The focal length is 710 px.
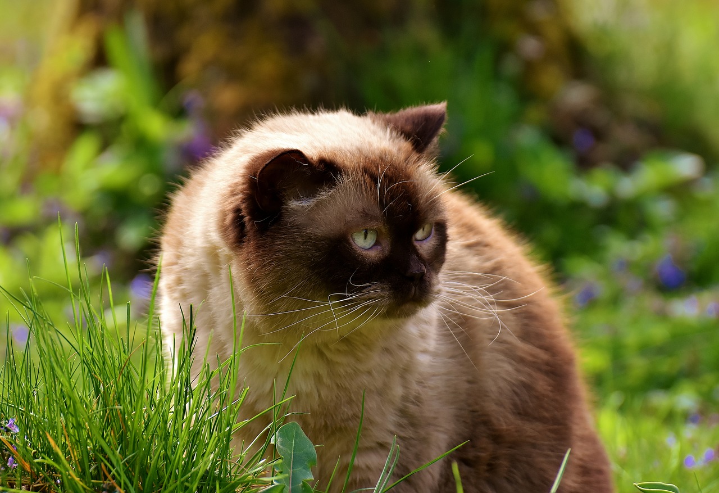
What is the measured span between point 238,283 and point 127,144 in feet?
10.3

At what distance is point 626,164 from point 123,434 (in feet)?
16.8

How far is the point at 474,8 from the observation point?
572 cm

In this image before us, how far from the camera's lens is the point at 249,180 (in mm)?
1909

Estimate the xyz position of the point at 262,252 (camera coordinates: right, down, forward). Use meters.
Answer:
(-0.27, 0.02, 1.97)

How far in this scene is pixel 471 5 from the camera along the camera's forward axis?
571 cm

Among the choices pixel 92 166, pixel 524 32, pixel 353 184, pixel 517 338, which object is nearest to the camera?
pixel 353 184

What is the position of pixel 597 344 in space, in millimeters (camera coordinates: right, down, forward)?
(1360, 562, 4082)

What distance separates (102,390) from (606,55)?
5.84 metres

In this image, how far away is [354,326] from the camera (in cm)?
208

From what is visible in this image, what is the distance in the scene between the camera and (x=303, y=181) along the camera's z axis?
1971mm

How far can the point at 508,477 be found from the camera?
2.37 metres

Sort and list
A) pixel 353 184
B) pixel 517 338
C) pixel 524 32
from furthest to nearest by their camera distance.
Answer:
pixel 524 32 > pixel 517 338 > pixel 353 184

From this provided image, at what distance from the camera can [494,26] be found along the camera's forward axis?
572cm

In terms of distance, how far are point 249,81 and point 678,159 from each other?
3.23m

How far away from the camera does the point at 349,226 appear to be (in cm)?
198

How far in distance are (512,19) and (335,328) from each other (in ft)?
14.9

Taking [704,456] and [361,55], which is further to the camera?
[361,55]

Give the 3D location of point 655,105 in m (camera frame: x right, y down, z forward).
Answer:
(2.67, -1.27, 6.44)

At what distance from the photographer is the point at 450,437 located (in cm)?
223

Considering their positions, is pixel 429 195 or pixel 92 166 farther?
pixel 92 166

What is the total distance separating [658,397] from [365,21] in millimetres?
3265

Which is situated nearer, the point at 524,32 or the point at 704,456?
the point at 704,456
